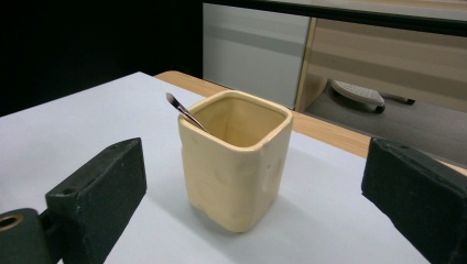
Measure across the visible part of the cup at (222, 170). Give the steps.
Real span ≈ 13.1 cm
Opposite edges: (211, 219), (240, 91)
Apparent span = √((240 − 211)² + (219 − 91)²) = 131 px
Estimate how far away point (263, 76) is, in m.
1.56
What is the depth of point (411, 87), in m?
1.15
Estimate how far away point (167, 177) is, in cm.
29.4
